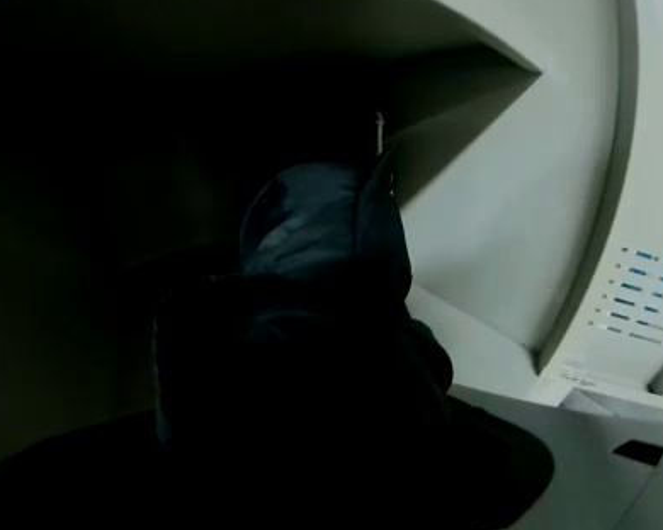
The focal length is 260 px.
<question>Between the spot at (340, 248) and the spot at (464, 303), which is further from where the shot was taken?</question>
<answer>It would be the spot at (464, 303).</answer>
<question>Distance of the umbrella at (315, 230) from the lens?</question>
<answer>Roughly 127 millimetres from the viewpoint.</answer>
<question>Depth of the spot at (478, 140) from the viewer?</question>
<answer>That's 153 millimetres.</answer>
<question>I wonder if the spot at (538, 179) is further away from the camera than the spot at (473, 259). Return a boolean.</question>
<answer>false</answer>
